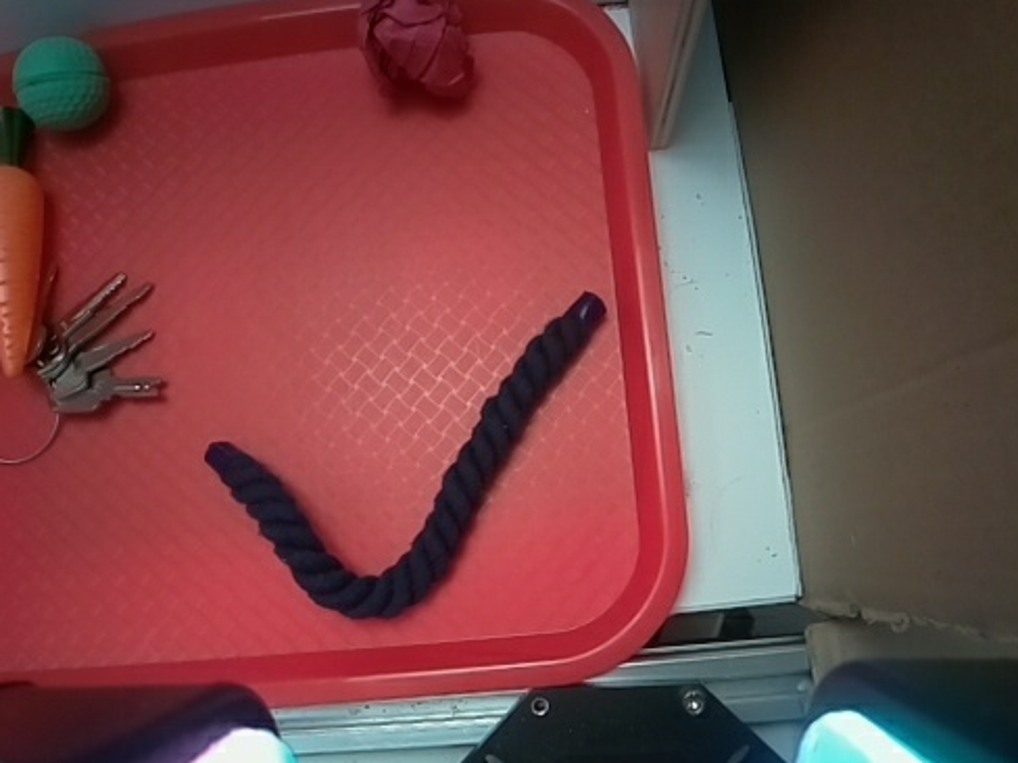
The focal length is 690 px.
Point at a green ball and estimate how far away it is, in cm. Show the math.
Position in the image: (61, 82)
Opposite edges: (13, 84), (109, 84)
Size in the image = 109 − 13 = 96 px
True size ≈ 4.2 cm
Depth = focal length × true size ÷ size in the image = 690 × 4.2 ÷ 96 = 30.2 cm
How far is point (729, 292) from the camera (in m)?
0.302
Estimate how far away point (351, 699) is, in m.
0.284
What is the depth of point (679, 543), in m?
0.284
